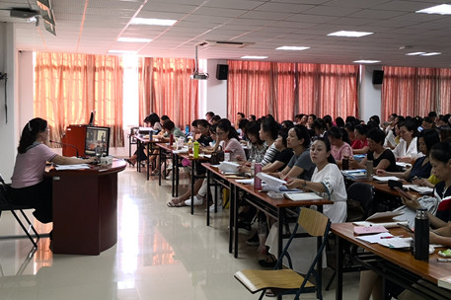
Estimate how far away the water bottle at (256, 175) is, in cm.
470.7
